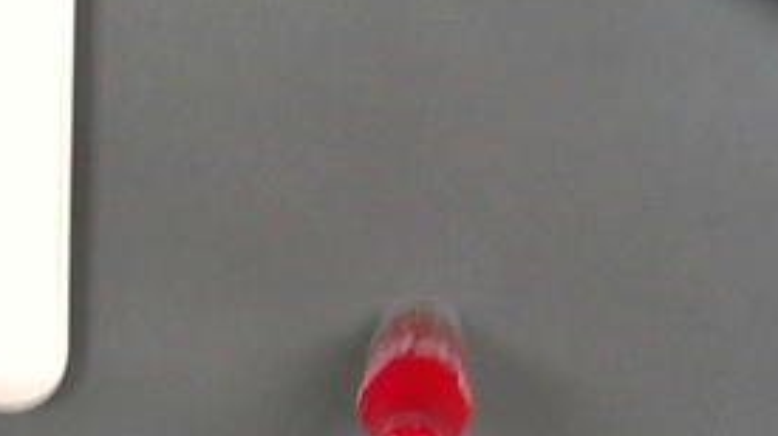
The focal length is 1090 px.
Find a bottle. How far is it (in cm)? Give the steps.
Pixel: (417, 389)
Edges: (360, 410), (469, 390)
Size in pixels = √((469 - 360)² + (410 - 390)²) = 111 px
Real size ≈ 5.2 cm
Depth = focal length × real size / size in pixels = 1090 × 5.2 / 111 = 51.1 cm
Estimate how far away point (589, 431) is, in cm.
61.5
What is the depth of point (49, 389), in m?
0.607
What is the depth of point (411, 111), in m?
0.579
